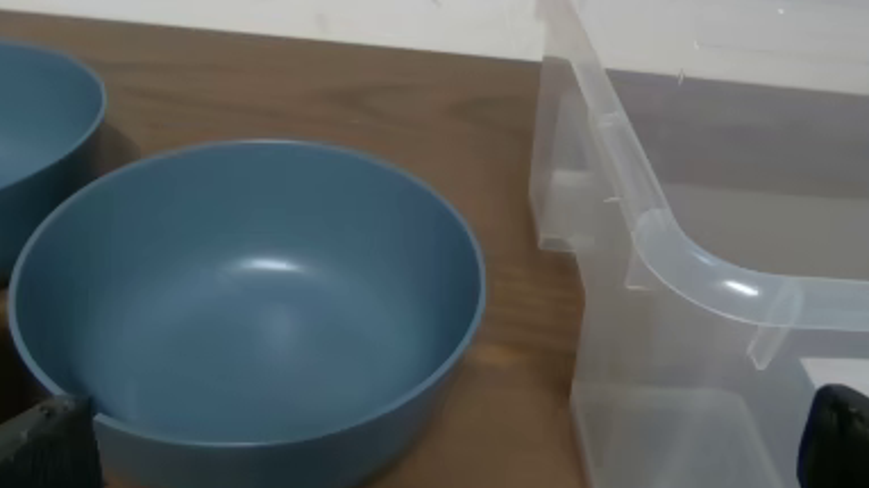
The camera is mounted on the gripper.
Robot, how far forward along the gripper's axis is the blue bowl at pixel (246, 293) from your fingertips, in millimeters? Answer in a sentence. The axial distance from the jaws to the blue bowl at pixel (246, 293) is 211 millimeters.
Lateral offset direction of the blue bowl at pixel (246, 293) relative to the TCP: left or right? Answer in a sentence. The lateral correction needed for the blue bowl at pixel (246, 293) is to the left.
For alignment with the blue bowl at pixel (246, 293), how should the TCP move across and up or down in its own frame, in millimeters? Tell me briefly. Move the gripper 89 millimeters left and 130 millimeters down.
